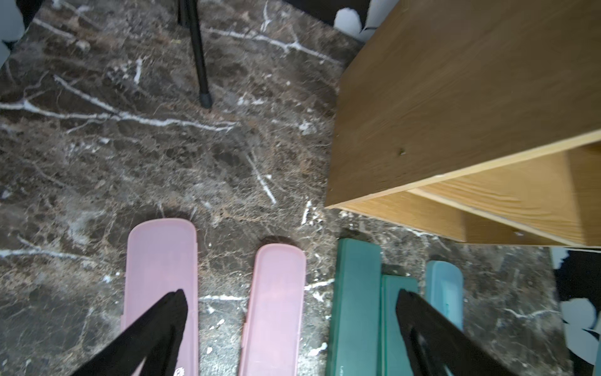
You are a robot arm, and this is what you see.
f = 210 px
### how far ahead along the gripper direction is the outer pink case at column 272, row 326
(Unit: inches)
~4.1 in

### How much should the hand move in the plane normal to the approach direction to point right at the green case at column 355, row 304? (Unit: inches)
3.5 in to the right; 8.0 in down

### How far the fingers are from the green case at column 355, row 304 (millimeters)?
~262 mm

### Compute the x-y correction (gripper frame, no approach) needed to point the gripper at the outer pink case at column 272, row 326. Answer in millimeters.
30 mm to the left; 195 mm down

